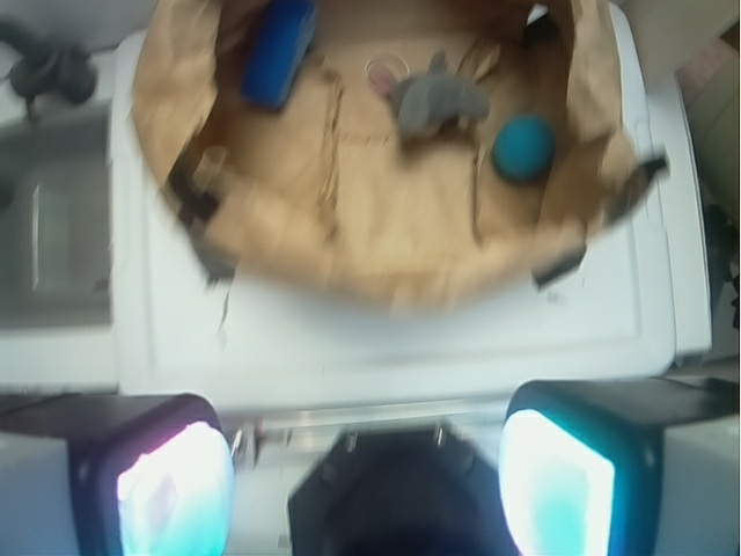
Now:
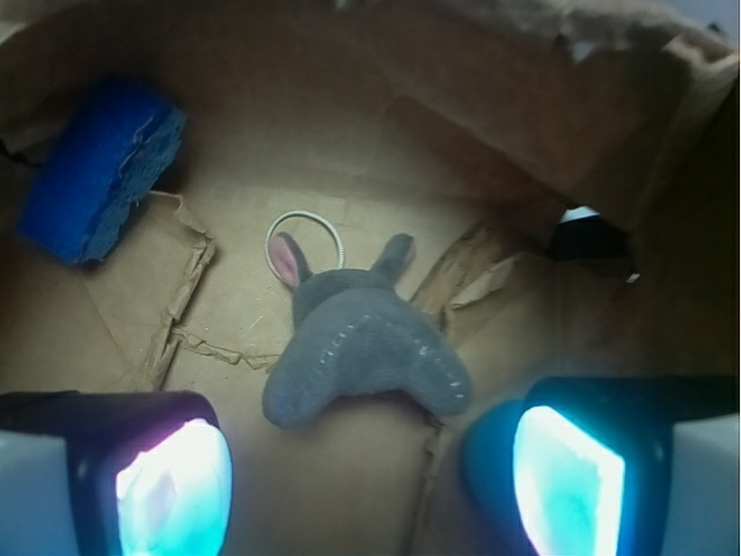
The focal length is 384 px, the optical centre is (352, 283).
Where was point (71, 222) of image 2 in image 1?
[276, 79]
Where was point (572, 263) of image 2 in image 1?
[536, 46]
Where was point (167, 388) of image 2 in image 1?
[337, 159]
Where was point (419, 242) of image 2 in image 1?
[449, 55]
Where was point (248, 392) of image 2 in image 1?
[378, 151]
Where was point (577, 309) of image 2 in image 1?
[543, 71]
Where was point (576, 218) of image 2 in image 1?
[534, 20]
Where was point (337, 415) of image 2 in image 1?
[425, 153]
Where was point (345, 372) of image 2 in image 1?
[431, 104]
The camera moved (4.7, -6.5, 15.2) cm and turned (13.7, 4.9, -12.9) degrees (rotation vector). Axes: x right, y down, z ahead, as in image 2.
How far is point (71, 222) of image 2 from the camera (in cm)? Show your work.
Same point in image 1: (276, 79)
Lens distortion: too large to triangulate
Depth ≈ 12.5 cm
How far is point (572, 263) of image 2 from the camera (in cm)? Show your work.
Same point in image 1: (536, 46)
Lens distortion: too large to triangulate
Depth ≈ 15.5 cm
